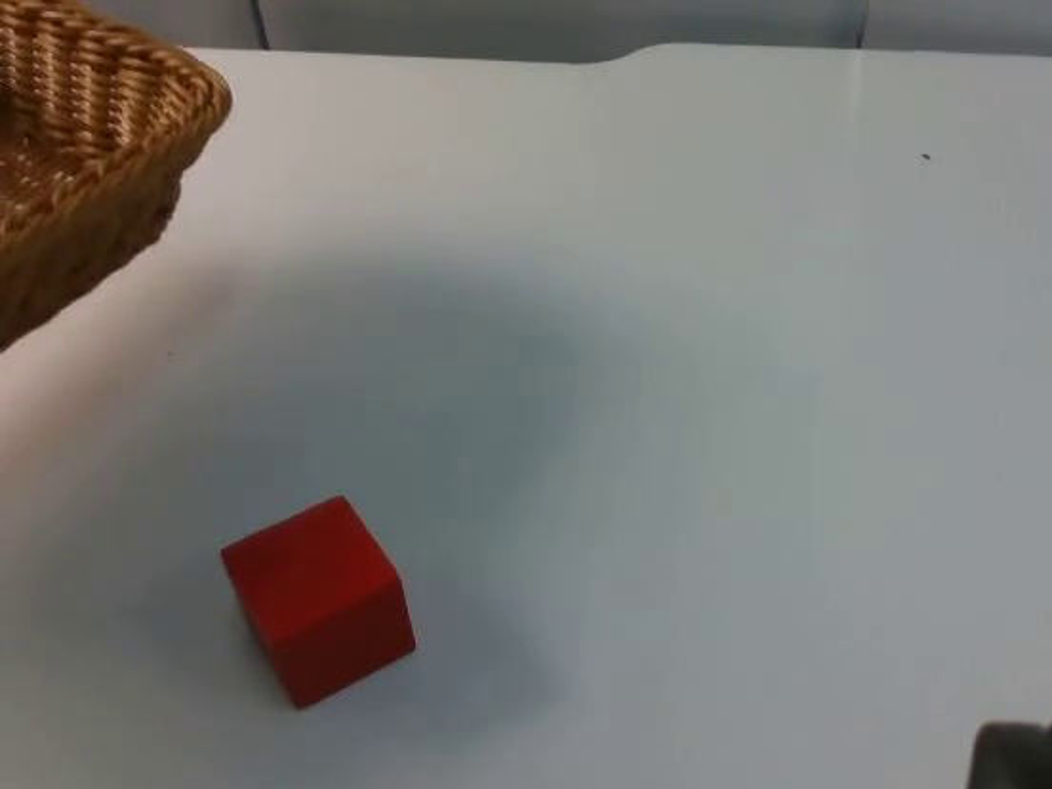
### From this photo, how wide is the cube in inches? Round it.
2 inches

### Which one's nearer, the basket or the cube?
The cube

